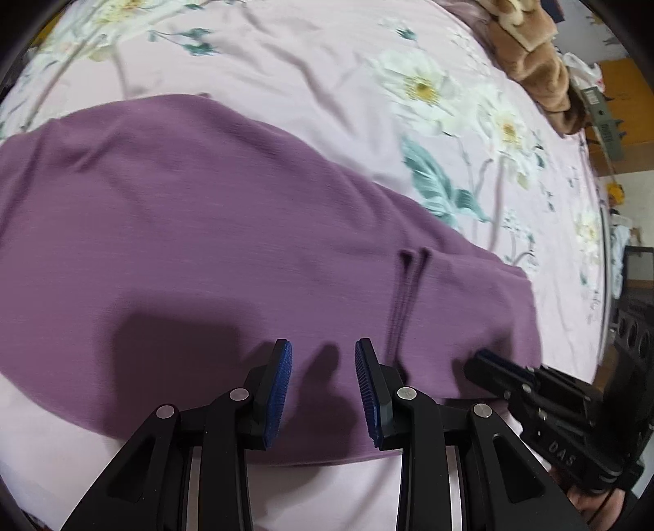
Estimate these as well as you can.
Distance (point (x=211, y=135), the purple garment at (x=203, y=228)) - 60 millimeters
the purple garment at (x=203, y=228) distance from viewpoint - 119 millimeters
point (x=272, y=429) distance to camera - 70 millimeters
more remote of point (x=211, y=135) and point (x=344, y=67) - point (x=344, y=67)
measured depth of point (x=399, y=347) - 146 millimeters
